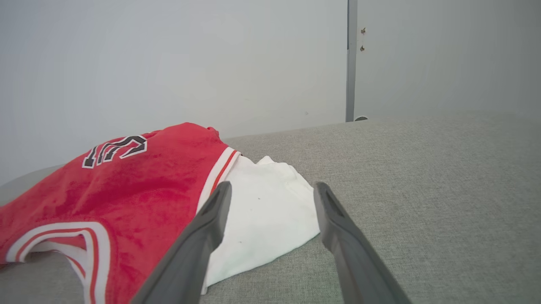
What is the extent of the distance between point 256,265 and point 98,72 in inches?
23.34

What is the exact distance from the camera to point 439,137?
0.269m

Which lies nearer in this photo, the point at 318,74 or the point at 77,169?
the point at 77,169

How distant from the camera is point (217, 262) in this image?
17.0 cm

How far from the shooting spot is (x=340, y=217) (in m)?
0.082

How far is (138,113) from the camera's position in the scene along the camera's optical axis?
54.7 centimetres

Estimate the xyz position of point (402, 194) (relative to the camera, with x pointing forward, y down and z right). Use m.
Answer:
(0.195, 0.040, 0.126)

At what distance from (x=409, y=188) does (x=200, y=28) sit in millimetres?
478

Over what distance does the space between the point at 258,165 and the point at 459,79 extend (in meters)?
0.606

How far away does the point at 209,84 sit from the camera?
50.3 centimetres

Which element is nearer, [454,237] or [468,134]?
[454,237]

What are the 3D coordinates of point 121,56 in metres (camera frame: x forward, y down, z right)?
(0.470, -0.222, -0.341)

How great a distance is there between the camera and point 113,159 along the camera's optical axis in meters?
0.201

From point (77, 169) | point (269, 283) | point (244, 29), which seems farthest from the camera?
point (244, 29)

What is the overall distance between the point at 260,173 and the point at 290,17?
0.361 meters

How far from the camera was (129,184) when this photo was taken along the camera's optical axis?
20.4 cm

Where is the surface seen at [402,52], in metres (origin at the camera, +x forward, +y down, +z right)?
(0.493, -0.242, 0.323)

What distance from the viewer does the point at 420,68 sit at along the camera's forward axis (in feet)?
1.672

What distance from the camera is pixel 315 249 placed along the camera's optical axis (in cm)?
16.6

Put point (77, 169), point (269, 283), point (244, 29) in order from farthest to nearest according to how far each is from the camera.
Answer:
point (244, 29) → point (77, 169) → point (269, 283)

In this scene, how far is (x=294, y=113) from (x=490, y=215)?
420 mm

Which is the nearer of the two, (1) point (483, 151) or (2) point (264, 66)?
(1) point (483, 151)

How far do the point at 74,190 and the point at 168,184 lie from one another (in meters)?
0.094
